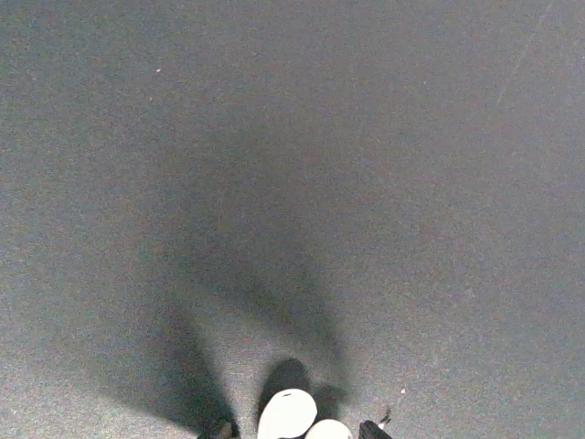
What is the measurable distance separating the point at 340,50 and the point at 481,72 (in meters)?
0.05

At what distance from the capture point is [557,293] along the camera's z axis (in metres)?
0.13

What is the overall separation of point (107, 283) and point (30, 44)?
0.197 feet

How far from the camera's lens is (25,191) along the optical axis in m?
0.10

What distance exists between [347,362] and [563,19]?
0.421ft

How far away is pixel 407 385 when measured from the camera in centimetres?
12.2

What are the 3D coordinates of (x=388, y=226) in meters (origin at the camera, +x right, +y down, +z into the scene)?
(0.028, 0.002, 0.117)

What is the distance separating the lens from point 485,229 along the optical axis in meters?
0.12

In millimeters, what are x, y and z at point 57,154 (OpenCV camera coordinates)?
(-57, -16, 97)

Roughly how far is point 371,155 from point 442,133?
0.079 feet

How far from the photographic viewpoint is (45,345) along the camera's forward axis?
0.10 metres

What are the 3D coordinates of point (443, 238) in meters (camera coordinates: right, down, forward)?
(0.046, 0.006, 0.122)

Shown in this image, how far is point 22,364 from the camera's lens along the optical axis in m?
0.10

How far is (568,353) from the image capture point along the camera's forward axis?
135 mm

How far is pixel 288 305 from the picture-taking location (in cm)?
11.2

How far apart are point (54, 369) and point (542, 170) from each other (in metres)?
0.15

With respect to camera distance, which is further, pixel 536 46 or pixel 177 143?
pixel 536 46

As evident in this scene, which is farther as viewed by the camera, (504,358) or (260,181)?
(504,358)

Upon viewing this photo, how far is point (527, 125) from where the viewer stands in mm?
126

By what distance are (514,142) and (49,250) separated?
137mm
